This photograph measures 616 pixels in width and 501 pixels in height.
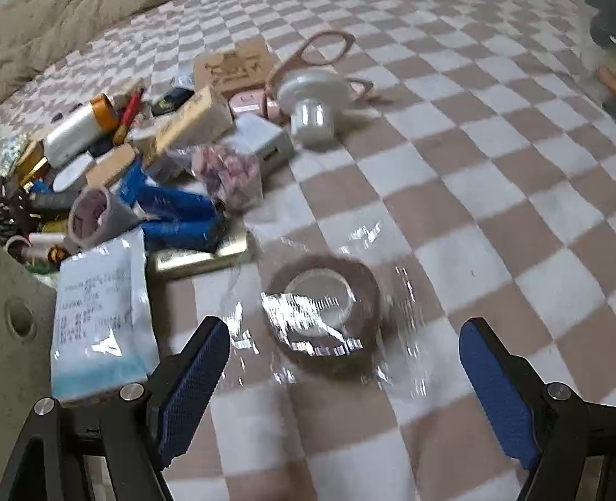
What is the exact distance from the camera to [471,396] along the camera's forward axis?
0.119 metres

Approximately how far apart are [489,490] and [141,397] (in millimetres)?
125

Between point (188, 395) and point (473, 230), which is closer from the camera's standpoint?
point (188, 395)

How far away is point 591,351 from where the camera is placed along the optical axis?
0.355ft

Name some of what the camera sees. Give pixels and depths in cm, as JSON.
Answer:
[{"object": "blurred wrapped tape roll", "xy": [324, 313], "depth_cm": 14.5}, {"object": "printed pouch", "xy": [103, 310], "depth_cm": 15.3}]

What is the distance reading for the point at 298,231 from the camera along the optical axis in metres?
0.190

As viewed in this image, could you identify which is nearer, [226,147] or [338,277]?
[338,277]

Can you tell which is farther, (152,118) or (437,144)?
(152,118)

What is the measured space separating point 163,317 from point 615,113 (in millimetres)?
390

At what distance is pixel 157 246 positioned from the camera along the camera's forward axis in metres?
0.200

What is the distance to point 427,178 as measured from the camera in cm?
19.1

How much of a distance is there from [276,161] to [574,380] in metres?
0.214

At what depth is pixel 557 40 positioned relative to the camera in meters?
0.261

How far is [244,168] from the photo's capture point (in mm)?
205

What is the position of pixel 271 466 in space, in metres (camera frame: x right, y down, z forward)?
(-0.018, 0.090, 0.121)

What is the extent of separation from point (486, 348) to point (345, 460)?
7.3 centimetres

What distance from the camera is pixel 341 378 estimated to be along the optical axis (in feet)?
0.457

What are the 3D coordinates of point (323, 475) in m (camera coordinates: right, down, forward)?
(0.004, 0.089, 0.115)
